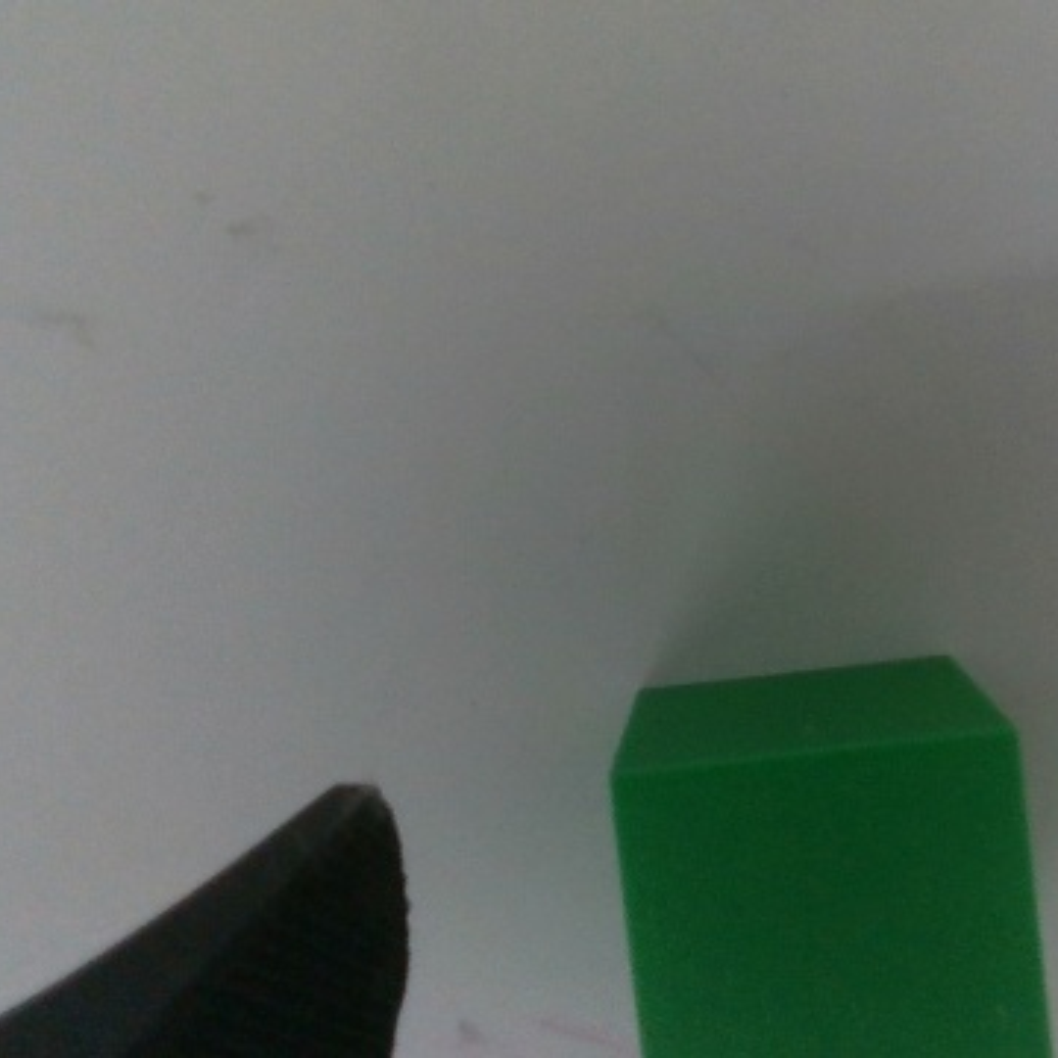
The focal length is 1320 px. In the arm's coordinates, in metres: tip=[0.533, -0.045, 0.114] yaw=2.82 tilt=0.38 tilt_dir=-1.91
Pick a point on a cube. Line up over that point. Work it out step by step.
Cube: pixel (818, 789)
Where the gripper would land: (784, 819)
Gap right in the picture ≈ 0.004 m
Gap up in the picture ≈ 0.004 m
Picture right, in the arm's axes = (cos(yaw), sin(yaw)) = (cos(2.82), sin(2.82)) = (-0.949, 0.316)
Picture up, in the arm's axes = (-sin(yaw), cos(yaw)) = (-0.316, -0.949)
Move = gap right × picture right + gap up × picture up = 0.004 × (-0.949, 0.316) + 0.004 × (-0.316, -0.949) = (-0.005, -0.003) m
Goal = tip + move = (0.533, -0.045) + (-0.005, -0.003) = (0.528, -0.048) m
Length of the move = √((-0.005)² + (-0.003)²) = 0.006 m
Lined up before moving (within 0.02 m)? 0.006 < 0.02, so yes
